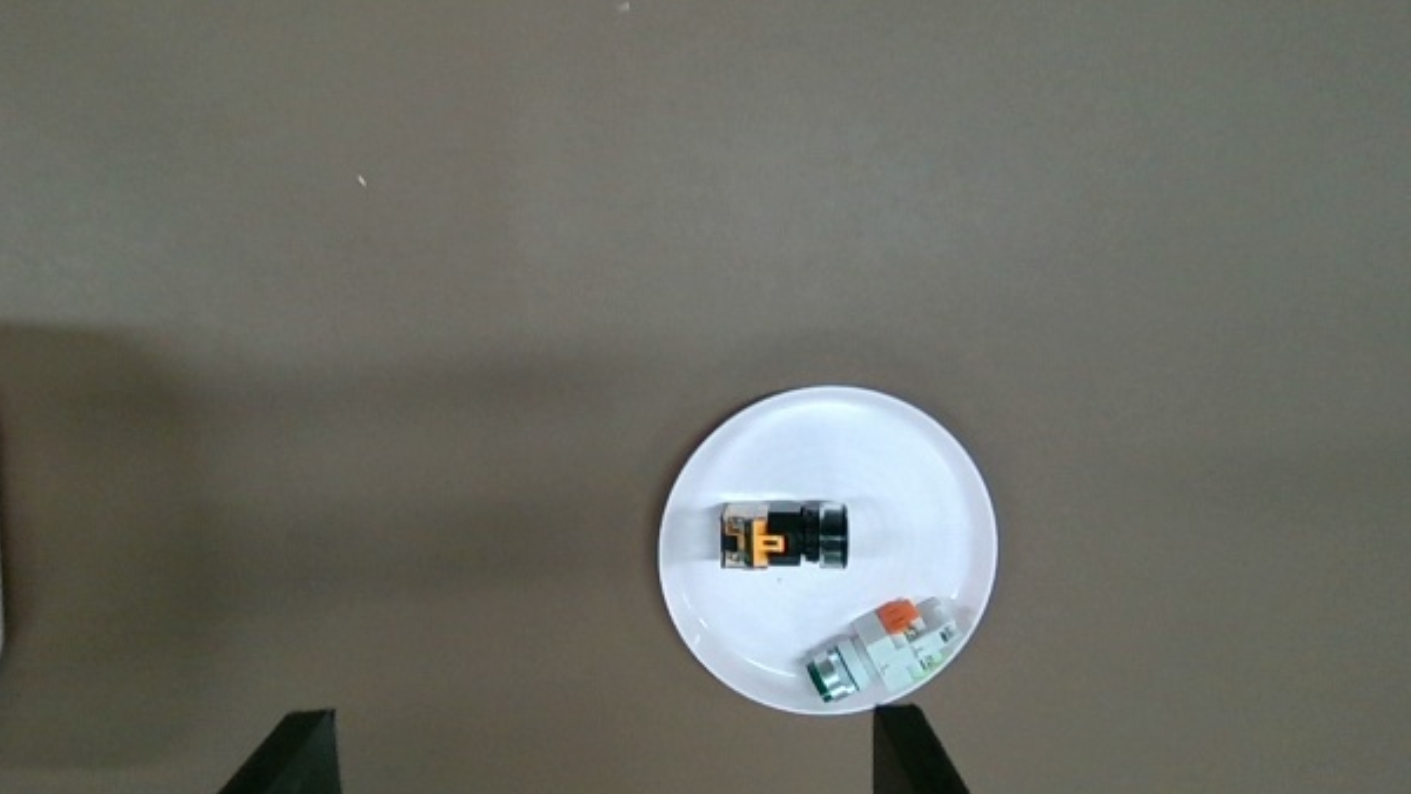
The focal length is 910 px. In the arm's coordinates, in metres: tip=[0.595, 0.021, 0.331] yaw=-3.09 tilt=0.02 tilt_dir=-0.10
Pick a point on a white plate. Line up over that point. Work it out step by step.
White plate: pixel (865, 449)
Spot straight below the gripper: (653, 432)
Offset right in the image ≈ 0.117 m
Offset up in the image ≈ -0.010 m
Image right, in the arm's axes = (cos(yaw), sin(yaw)) = (cos(-3.09), sin(-3.09)) = (-0.999, -0.052)
Image up, in the arm's axes = (-sin(yaw), cos(yaw)) = (0.052, -0.999)
Move = offset right * image right + offset up * image up = 0.117 * (-0.999, -0.052) + (-0.010) * (0.052, -0.999) = (-0.117, 0.004) m
Goal = tip + move = (0.595, 0.021) + (-0.117, 0.004) = (0.478, 0.025) m
Distance to move = sqrt((-0.117)^2 + 0.004^2) = 0.117 m
Already lined up (within 0.02 m)? 0.117 >= 0.02, so no
